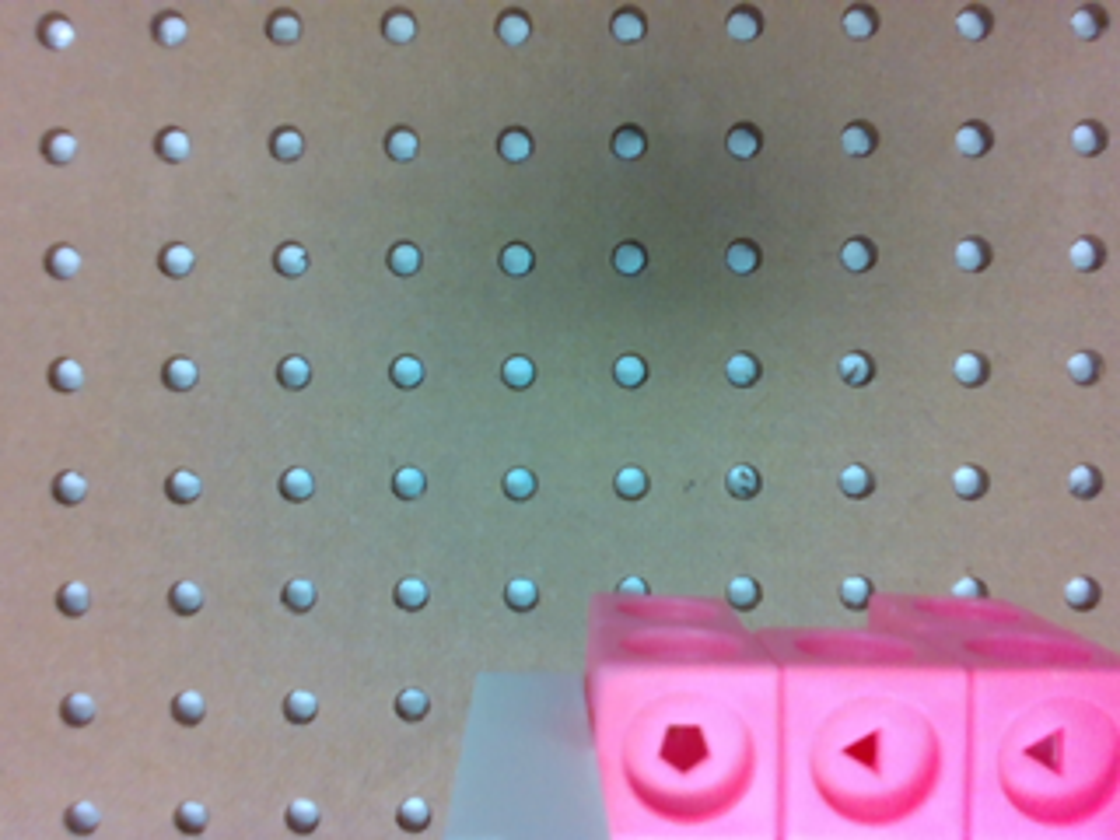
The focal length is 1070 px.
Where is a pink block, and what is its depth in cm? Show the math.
Position in the image: (873, 701)
Edges: (785, 735), (964, 735)
Size in the image = 964 - 785 = 179 px
Real size ≈ 1.7 cm
Distance from the camera = focal length * real size / size in the image = 1070 * 1.7 / 179 = 10.2 cm
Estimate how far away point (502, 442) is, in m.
0.235
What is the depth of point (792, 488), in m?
0.236
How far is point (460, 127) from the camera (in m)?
0.233
